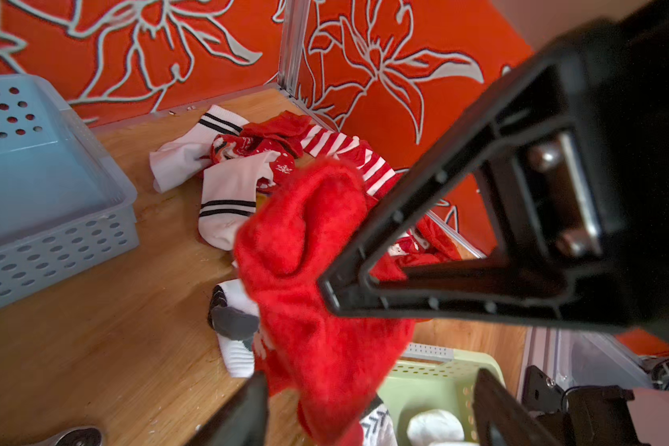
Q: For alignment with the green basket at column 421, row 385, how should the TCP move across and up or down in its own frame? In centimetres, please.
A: 6.9 to the right, 24.0 down
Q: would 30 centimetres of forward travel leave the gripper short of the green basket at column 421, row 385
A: no
